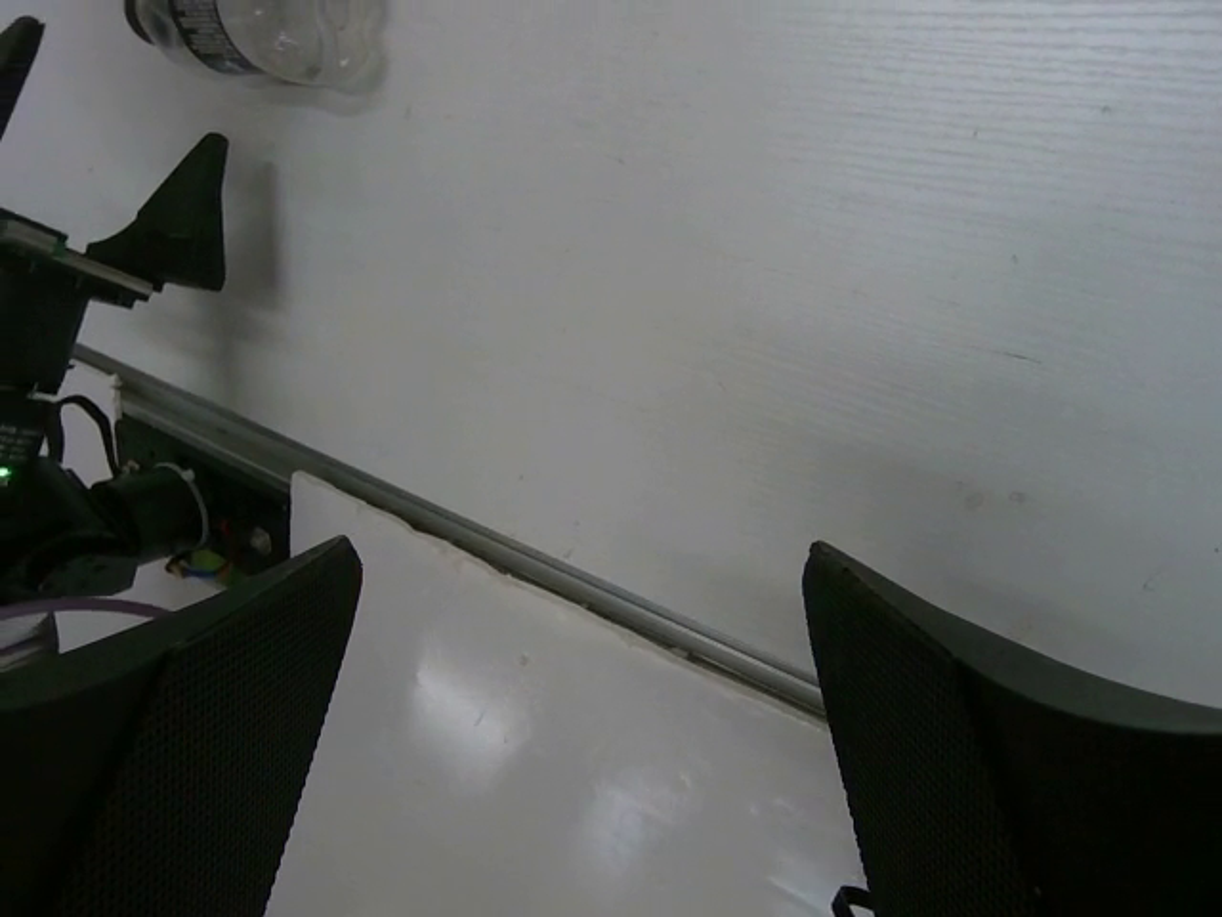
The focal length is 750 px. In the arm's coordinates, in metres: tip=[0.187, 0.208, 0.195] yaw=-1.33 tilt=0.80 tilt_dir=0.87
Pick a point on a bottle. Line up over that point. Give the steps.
Bottle: pixel (308, 42)
Going straight down, the gripper lands at: (831, 409)
Offset right in the image ~ -0.264 m
Offset up in the image ~ 0.161 m
Image right, in the arm's axes = (cos(yaw), sin(yaw)) = (cos(-1.33), sin(-1.33)) = (0.238, -0.971)
Image up, in the arm's axes = (-sin(yaw), cos(yaw)) = (0.971, 0.238)
Move = offset right * image right + offset up * image up = -0.264 * (0.238, -0.971) + 0.161 * (0.971, 0.238) = (0.093, 0.295) m
Goal = tip + move = (0.187, 0.208) + (0.093, 0.295) = (0.280, 0.503) m
Length of the move = sqrt(0.093**2 + 0.295**2) = 0.309 m
Lined up before moving (within 0.02 m)? 0.309 >= 0.02, so no
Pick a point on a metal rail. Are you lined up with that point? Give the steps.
Metal rail: pixel (243, 444)
Going straight down, the gripper lands at: (831, 409)
Offset right in the image ~ -0.394 m
Offset up in the image ~ -0.066 m
Image right, in the arm's axes = (cos(yaw), sin(yaw)) = (cos(-1.33), sin(-1.33)) = (0.238, -0.971)
Image up, in the arm's axes = (-sin(yaw), cos(yaw)) = (0.971, 0.238)
Move = offset right * image right + offset up * image up = -0.394 * (0.238, -0.971) + (-0.066) * (0.971, 0.238) = (-0.158, 0.367) m
Goal = tip + move = (0.187, 0.208) + (-0.158, 0.367) = (0.029, 0.575) m
Length of the move = sqrt((-0.158)**2 + 0.367**2) = 0.400 m
Lined up (within 0.02 m)? 0.400 >= 0.02, so no
